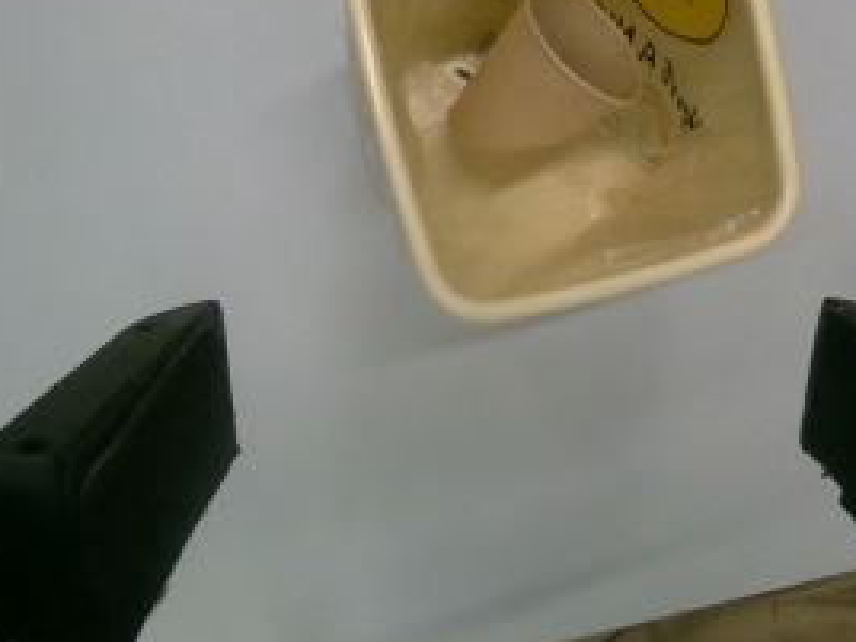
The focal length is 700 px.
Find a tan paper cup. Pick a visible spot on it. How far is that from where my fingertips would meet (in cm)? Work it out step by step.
Where the fingertips would meet: pixel (509, 337), depth ≈ 11.4 cm
Tan paper cup: pixel (557, 78), depth ≈ 30.4 cm
Forward = object depth - fingertip depth = 30.4 - 11.4 = 19.0 cm
Right of the fingertips ≈ 3.7 cm
Down from the fingertips ≈ -10.1 cm
Straight-line distance = sqrt(forward^2 + right^2 + down^2) = sqrt(19.0^2 + 3.7^2 + (-10.1)^2) = 21.8 cm
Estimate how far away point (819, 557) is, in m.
0.456
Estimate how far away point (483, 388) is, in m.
0.421
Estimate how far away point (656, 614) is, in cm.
45.1
